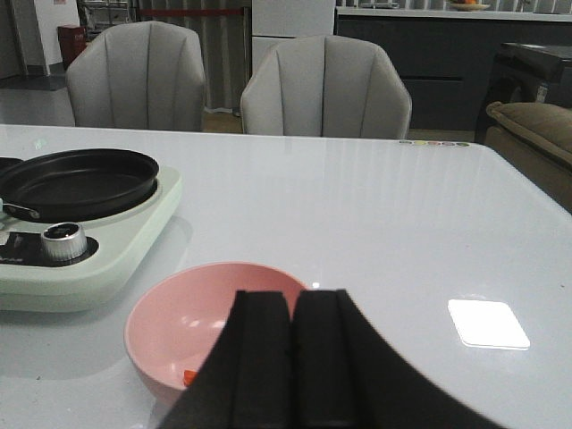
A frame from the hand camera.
Query: Is the surface at (320,87) at a shallower depth than the surface at (349,214)? Answer in JSON.
Result: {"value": false}
Query: Which is farther from the spot the photo was taken from, the surface at (397,228) or the surface at (512,142)? Answer in JSON.
Result: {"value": "surface at (512,142)"}
Query: the surface at (514,370) vs the surface at (138,23), which is further away
Answer in JSON.
Result: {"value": "surface at (138,23)"}
Query: depth from camera for the surface at (71,303)
In millimetres, please. No need to be exact. Answer in JSON.
Result: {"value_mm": 355}
